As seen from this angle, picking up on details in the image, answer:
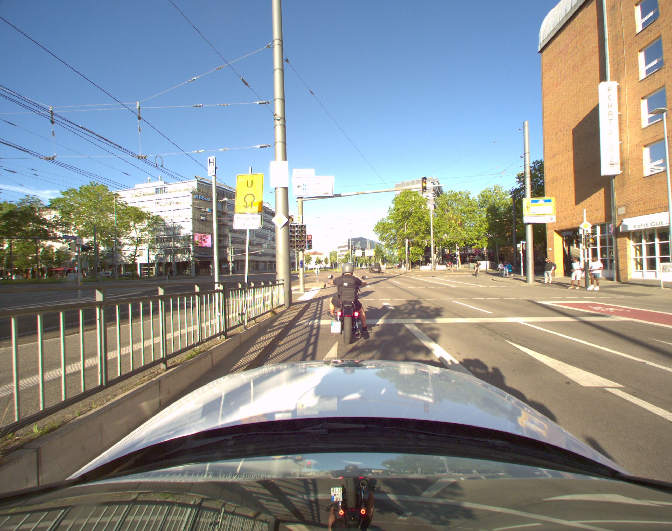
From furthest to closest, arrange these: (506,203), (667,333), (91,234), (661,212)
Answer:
1. (506,203)
2. (91,234)
3. (661,212)
4. (667,333)

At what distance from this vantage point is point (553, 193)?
68.3 ft

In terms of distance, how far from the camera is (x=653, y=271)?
1438 centimetres

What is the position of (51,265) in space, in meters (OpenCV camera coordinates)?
(-89.55, 0.54, 77.92)

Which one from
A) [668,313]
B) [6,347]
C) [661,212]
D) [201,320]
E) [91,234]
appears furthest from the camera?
[91,234]

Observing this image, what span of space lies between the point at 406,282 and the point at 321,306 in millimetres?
13272

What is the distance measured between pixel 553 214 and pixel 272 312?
2075 cm

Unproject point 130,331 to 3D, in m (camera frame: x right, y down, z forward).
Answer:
(-4.25, 1.35, 5.07)

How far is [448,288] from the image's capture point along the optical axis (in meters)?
15.4

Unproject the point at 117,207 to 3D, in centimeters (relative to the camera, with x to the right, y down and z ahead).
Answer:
(-4451, -1116, 5023)

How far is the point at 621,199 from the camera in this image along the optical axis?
15.7 meters

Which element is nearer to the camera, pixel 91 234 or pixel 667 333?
pixel 667 333

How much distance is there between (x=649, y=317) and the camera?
685 cm

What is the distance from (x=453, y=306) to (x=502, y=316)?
1.82m

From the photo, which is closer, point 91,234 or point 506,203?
point 91,234

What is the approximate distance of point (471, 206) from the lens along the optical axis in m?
63.2

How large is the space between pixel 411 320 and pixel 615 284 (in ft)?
51.4

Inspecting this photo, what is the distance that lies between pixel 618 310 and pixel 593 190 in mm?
14659

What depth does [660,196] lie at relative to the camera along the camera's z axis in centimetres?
1375

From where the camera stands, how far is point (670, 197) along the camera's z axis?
13329 mm

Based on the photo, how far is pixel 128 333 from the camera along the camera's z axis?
493cm

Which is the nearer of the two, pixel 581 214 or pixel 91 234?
pixel 581 214

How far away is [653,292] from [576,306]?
6722 mm
